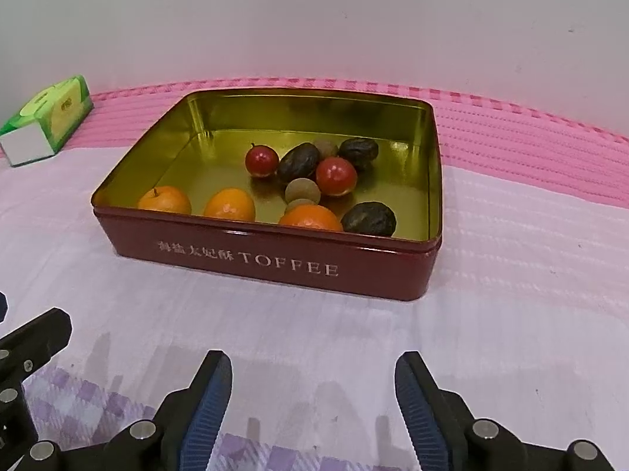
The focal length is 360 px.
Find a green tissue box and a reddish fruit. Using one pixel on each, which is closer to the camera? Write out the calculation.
Green tissue box: pixel (31, 136), depth: about 34.1 cm
Reddish fruit: pixel (335, 175), depth: about 25.7 cm
Comparison: 25.7 < 34.1
Closer: reddish fruit
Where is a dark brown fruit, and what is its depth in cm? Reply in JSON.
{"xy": [358, 152], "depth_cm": 27.7}
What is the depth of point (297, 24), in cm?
36.6
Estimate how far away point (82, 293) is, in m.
0.228
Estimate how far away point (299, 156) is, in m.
0.265
